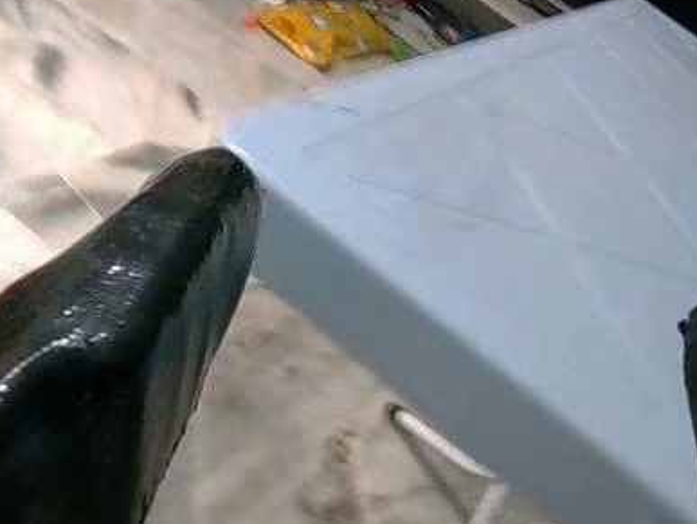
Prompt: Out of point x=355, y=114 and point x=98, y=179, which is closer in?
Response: Point x=355, y=114.

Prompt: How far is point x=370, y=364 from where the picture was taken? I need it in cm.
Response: 27cm.

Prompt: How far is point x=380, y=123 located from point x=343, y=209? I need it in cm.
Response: 7cm.

